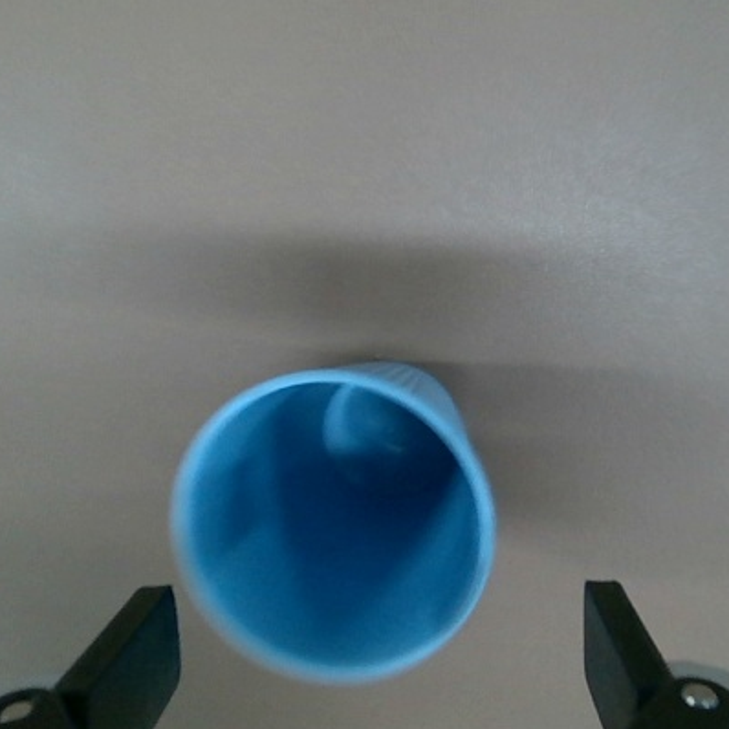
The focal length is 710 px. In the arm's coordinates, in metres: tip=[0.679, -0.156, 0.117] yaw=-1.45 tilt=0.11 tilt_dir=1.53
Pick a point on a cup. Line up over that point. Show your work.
Cup: pixel (336, 521)
Going straight down, the gripper lands at: (429, 460)
Error right in the image ≈ -0.032 m
Error up in the image ≈ -0.015 m
Image right, in the arm's axes = (cos(yaw), sin(yaw)) = (cos(-1.45), sin(-1.45)) = (0.121, -0.993)
Image up, in the arm's axes = (-sin(yaw), cos(yaw)) = (0.993, 0.121)
Move = error right × image right + error up × image up = -0.032 × (0.121, -0.993) + (-0.015) × (0.993, 0.121) = (-0.019, 0.030) m
Target = tip + move = (0.679, -0.156) + (-0.019, 0.030) = (0.660, -0.126) m
Length of the move = √((-0.019)² + 0.030²) = 0.036 m
Lined up before moving (within 0.02 m)? 0.036 ≥ 0.02, so no
